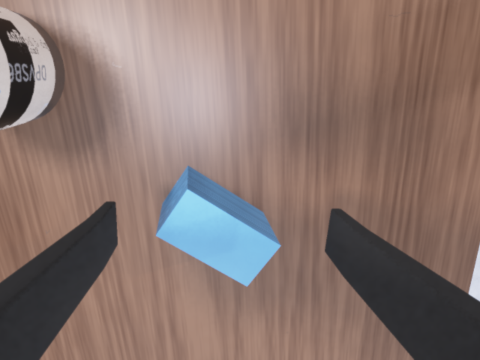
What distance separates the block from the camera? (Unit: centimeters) 17.7
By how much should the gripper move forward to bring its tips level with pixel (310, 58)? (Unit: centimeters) 7.0
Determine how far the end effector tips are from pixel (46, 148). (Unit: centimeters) 13.2
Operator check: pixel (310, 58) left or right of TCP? right
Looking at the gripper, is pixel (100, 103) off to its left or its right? left
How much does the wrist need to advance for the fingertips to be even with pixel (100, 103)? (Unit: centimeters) 6.5
